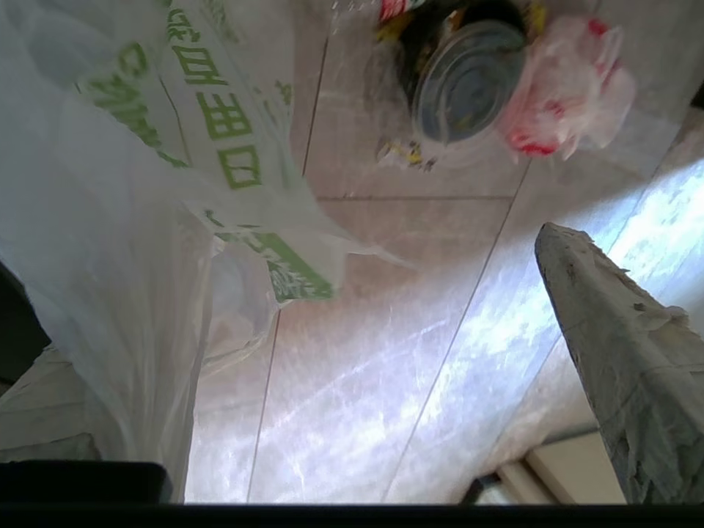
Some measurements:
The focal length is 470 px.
The depth gap between the spot at pixel (492,372) and the farther spot at pixel (573,462) is 30.4 centimetres.
The depth gap between the spot at pixel (368,270) and the farther spot at pixel (435,471) is 51.9 centimetres.
The depth gap between the spot at pixel (422,68) and the farther spot at pixel (287,330) is 19.9 centimetres.
The estimated depth of the spot at pixel (515,226) from the camera is 84.9 centimetres.
The direct distance between the spot at pixel (515,226) and the spot at pixel (368,270) works out to 28.8 centimetres.
